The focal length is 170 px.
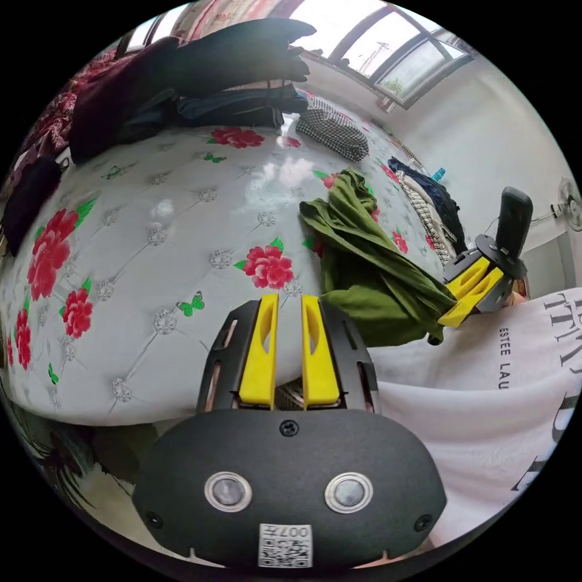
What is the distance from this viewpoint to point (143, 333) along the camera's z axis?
0.171 metres

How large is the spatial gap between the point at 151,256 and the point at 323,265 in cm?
28.5

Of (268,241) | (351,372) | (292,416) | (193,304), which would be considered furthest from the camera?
(268,241)

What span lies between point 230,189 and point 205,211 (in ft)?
0.240

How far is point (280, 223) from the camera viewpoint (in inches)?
11.78

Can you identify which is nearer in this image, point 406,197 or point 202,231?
point 202,231

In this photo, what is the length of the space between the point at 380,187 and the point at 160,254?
2.348 ft

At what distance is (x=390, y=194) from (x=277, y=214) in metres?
0.548

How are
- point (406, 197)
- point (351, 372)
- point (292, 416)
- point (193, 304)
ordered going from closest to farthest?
point (292, 416) → point (351, 372) → point (193, 304) → point (406, 197)

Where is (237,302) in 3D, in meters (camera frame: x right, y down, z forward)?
(-0.078, 0.008, 0.233)

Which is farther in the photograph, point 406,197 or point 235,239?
point 406,197

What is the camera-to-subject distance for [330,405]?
6.1 centimetres

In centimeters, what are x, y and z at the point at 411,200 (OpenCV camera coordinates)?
(58.0, -46.8, 63.6)

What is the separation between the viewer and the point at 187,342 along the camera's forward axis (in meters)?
0.192

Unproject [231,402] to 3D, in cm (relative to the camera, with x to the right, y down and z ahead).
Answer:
(-2.4, 4.1, 5.7)

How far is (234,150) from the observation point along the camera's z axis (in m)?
0.311

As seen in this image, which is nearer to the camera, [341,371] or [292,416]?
[292,416]

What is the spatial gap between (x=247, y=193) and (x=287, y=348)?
0.290 m

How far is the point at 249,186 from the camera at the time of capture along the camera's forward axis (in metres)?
0.296

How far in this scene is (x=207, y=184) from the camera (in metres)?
0.262

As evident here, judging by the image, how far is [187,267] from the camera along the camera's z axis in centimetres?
21.8

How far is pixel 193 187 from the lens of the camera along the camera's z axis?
0.249 m

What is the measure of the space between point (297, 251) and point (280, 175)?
207mm
